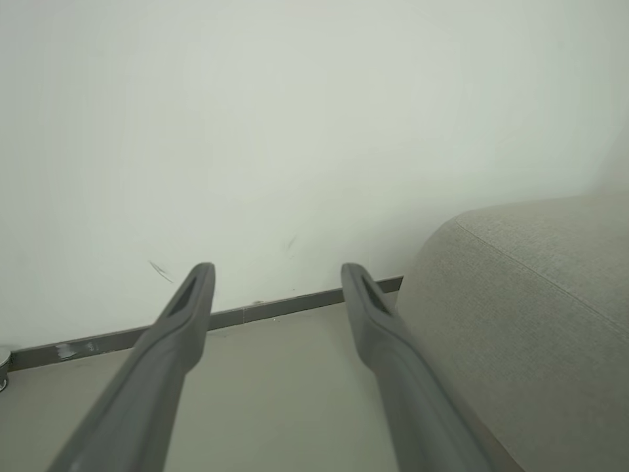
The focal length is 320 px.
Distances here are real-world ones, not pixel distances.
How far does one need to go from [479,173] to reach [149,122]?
75.5cm

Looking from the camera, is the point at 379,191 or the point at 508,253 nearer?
the point at 508,253

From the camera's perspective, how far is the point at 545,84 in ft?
2.492

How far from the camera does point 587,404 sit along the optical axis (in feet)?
1.168

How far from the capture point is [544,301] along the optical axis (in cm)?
40.9

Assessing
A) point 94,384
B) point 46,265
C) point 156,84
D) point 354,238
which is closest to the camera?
point 156,84

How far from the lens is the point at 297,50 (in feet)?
1.673

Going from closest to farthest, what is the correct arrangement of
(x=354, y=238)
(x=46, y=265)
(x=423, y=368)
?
(x=423, y=368)
(x=46, y=265)
(x=354, y=238)

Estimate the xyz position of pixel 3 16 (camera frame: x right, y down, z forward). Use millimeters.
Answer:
(-388, -276, 339)

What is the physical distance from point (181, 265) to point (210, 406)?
10.46 inches

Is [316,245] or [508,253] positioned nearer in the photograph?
[508,253]

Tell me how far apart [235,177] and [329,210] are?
224 millimetres

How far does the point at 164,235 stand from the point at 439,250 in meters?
0.484

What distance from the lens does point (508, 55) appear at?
678 mm

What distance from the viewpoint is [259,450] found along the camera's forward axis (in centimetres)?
52.0

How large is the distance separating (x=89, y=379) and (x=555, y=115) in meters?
1.209

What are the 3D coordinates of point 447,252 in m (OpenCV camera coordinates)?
(0.213, 0.027, 0.539)

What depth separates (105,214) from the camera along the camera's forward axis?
20.16 inches

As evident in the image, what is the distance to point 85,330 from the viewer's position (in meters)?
0.603

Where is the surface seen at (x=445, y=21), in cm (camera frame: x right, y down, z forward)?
(23.8, -38.8, 58.5)

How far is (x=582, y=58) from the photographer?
2.494 feet

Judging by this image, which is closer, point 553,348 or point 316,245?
point 553,348

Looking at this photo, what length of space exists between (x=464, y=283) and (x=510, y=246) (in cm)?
8.2
